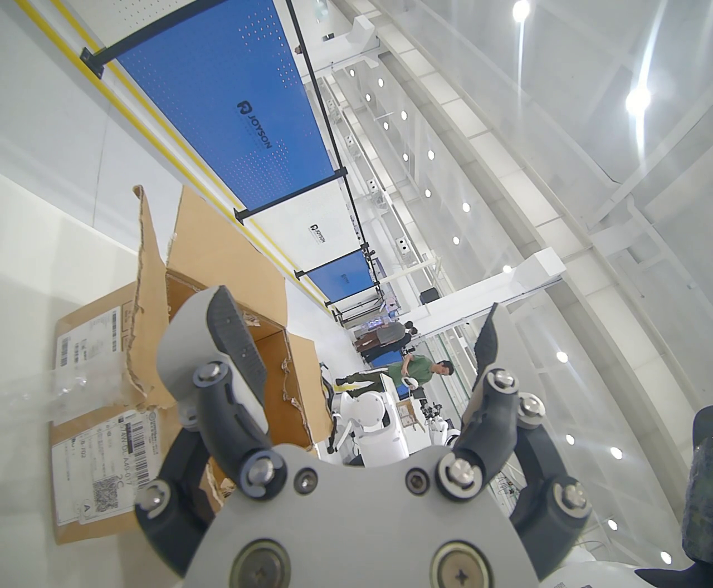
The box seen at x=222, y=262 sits 1.3 ft from the camera.
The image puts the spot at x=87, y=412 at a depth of 0.8 ft.
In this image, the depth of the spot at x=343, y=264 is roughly 13.0 ft.
